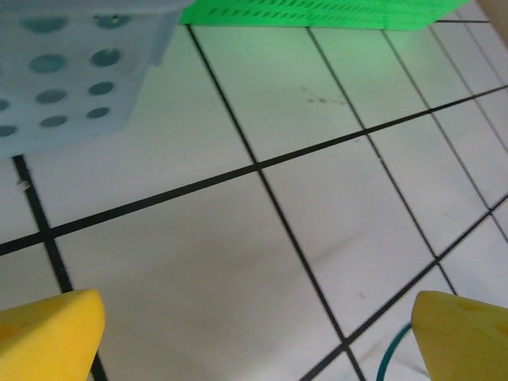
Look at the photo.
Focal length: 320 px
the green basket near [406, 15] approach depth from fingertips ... 236 mm
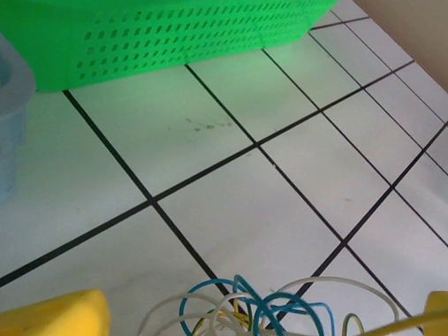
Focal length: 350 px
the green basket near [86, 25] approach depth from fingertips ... 118 mm
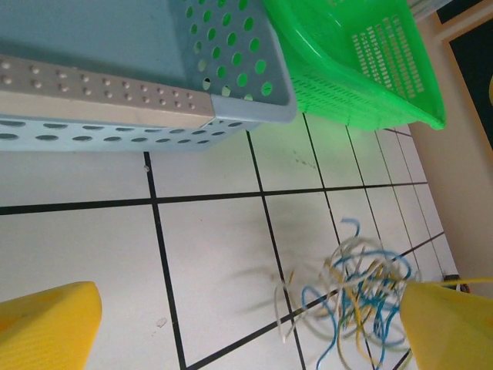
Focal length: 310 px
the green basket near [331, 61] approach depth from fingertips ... 137 mm
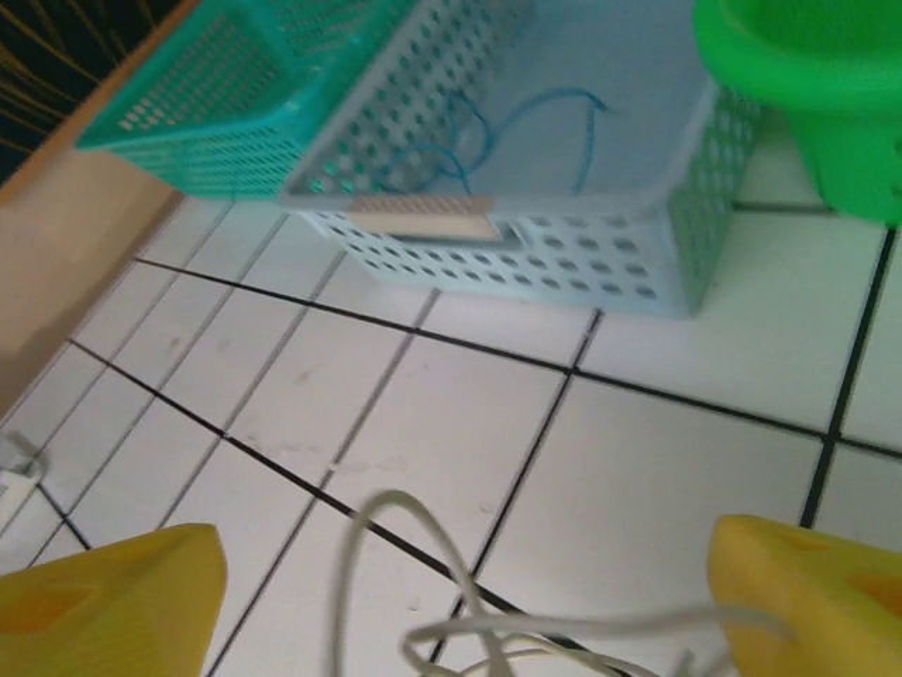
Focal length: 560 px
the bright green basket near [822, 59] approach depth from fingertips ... 101 mm
